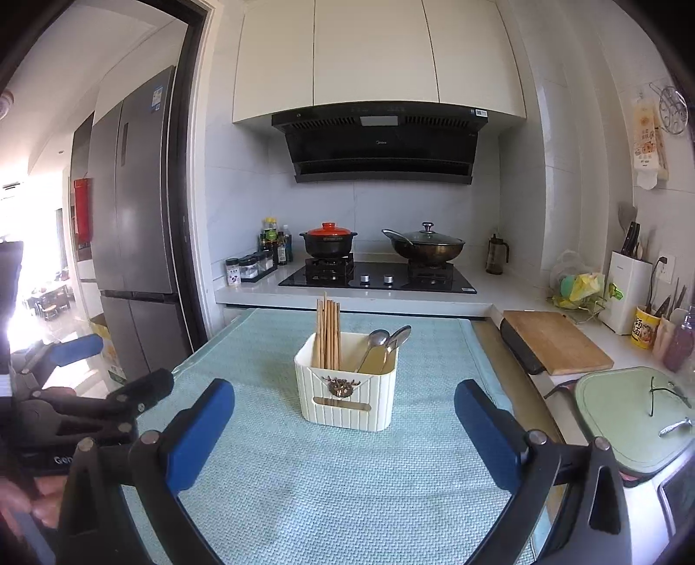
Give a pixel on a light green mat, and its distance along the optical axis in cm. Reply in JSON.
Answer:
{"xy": [326, 487], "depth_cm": 31.7}

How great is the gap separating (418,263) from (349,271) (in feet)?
1.00

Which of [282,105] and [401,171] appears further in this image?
[401,171]

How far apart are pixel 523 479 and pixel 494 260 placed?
4.391ft

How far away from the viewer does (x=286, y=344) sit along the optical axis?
71.5 centimetres

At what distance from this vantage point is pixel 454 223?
1.26 meters

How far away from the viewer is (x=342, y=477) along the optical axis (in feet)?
1.09

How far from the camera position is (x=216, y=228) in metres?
0.96

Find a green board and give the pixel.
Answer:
(639, 417)

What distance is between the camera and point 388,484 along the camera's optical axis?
31.6cm

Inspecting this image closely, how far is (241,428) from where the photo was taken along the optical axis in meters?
0.42

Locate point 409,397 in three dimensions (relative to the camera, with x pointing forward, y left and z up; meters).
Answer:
(0.502, -0.133, -0.194)

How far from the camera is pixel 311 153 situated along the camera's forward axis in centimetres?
113.2

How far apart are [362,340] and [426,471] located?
266 millimetres

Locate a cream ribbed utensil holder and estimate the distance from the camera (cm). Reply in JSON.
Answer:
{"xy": [348, 393], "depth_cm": 39.7}

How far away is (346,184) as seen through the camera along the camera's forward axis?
1.31 m

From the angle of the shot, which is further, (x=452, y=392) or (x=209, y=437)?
(x=452, y=392)

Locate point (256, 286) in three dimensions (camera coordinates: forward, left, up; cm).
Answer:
(103.5, 34.7, 5.8)

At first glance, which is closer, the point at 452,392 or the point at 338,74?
the point at 452,392

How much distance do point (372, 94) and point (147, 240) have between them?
3.666ft
